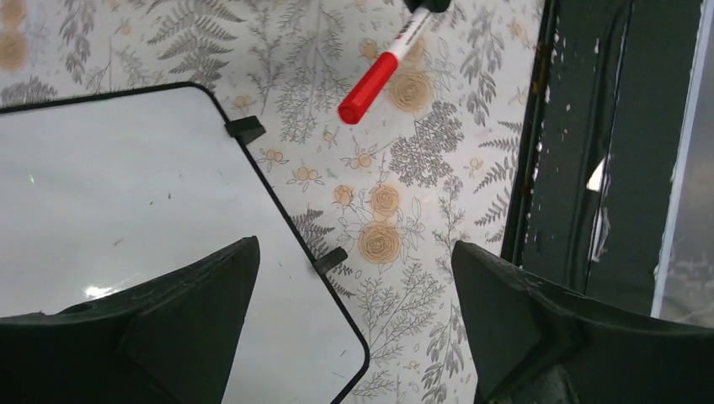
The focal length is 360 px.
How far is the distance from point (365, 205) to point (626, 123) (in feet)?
0.810

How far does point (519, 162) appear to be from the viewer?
334 millimetres

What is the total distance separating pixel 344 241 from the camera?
349mm

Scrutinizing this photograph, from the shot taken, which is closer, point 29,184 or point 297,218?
point 29,184

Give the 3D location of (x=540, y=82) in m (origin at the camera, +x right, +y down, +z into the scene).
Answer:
(0.167, -0.114, 0.331)

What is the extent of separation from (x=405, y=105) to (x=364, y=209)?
105 mm

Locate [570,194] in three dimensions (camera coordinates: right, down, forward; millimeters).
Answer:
(195, -11, 331)

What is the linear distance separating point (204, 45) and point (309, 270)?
0.244 meters

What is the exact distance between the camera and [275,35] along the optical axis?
34.8cm

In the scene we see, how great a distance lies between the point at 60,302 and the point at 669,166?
1.562ft

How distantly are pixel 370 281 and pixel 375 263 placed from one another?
0.060ft

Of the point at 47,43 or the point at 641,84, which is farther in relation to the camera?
the point at 47,43

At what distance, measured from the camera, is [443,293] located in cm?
34.3

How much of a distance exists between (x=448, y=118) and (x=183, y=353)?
304mm

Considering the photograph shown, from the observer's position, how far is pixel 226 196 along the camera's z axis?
0.297 meters

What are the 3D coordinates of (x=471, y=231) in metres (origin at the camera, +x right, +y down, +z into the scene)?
(0.106, 0.024, 0.339)

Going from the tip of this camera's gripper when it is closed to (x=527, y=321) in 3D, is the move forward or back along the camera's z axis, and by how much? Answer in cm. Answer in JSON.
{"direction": "back", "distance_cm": 6.6}

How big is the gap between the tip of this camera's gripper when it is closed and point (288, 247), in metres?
0.177

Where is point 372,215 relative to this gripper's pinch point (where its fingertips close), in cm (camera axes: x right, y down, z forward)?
(1.5, -0.9, 19.7)

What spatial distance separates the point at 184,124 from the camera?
298 millimetres

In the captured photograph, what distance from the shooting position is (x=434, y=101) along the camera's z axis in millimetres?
339

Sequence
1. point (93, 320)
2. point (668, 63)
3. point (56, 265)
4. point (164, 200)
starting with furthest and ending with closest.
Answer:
point (668, 63), point (164, 200), point (56, 265), point (93, 320)

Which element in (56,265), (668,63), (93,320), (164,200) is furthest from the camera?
(668,63)

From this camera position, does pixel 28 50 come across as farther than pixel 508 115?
Yes

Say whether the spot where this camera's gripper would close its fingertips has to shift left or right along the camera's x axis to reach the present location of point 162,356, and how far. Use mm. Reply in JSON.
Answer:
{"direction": "left", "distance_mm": 41}

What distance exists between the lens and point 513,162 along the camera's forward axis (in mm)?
335

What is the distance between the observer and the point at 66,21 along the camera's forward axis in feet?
1.197
